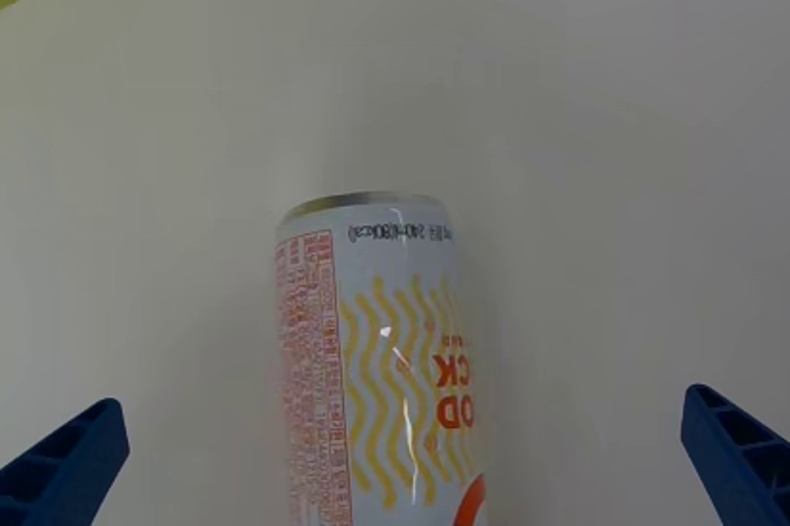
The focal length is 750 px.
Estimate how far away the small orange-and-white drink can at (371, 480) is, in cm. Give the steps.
Actual size ≈ 4.9 cm
Edges: (290, 485), (481, 474)
Size in pixels = √((481 − 290)² + (485 − 474)²) = 191 px
Distance = focal length × actual size / size in pixels = 750 × 4.9 / 191 = 19.2 cm
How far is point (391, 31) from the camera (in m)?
0.265
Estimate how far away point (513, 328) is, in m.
0.230
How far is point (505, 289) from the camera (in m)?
0.233
